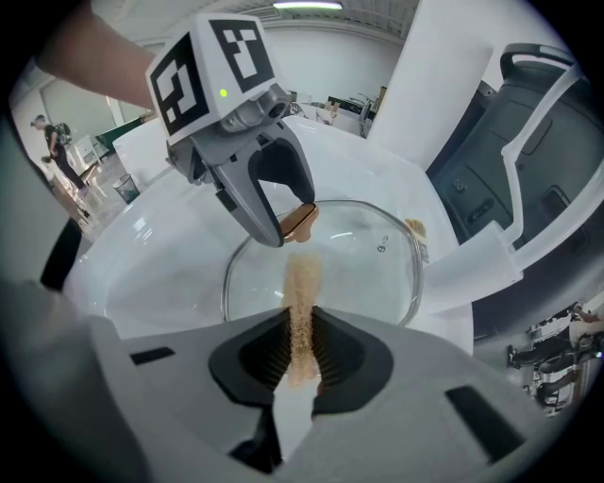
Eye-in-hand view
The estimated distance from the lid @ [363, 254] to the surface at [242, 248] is 10.3 inches.
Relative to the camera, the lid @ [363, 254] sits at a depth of 11.3 inches.
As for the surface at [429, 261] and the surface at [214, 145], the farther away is the surface at [429, 261].
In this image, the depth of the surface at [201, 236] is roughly 11.1 inches.
